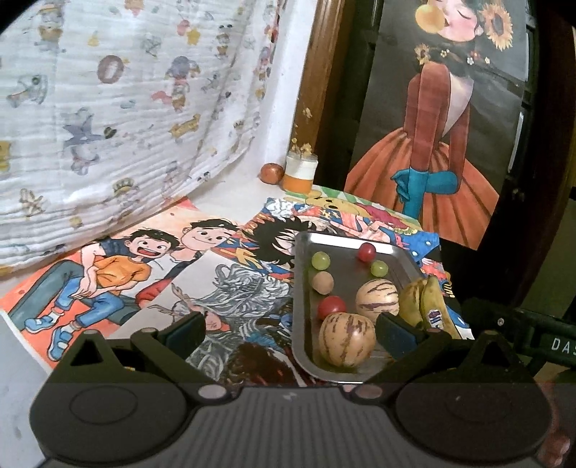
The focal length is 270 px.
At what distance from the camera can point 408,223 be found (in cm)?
65.9

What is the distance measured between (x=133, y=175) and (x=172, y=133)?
89 millimetres

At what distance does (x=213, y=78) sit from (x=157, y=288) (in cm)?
33.8

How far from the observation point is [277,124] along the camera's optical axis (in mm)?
729

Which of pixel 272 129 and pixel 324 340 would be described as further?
pixel 272 129

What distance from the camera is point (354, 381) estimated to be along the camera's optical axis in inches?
7.71

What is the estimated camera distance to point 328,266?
0.37 m

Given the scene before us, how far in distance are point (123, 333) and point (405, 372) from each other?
0.23 m

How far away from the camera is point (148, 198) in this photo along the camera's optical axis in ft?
1.12

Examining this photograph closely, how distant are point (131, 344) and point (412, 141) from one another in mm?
967

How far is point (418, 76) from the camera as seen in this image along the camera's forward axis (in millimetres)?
704

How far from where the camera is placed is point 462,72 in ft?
2.09

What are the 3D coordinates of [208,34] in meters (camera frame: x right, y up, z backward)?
(-0.126, 0.331, -0.297)

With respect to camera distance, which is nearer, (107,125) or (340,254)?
(107,125)

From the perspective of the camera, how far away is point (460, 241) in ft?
2.90

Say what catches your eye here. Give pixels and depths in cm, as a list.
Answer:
- metal tray [346, 247]: 45.0 cm

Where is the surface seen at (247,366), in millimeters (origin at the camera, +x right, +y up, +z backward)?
(-34, -93, -197)

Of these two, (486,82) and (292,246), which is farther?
(486,82)
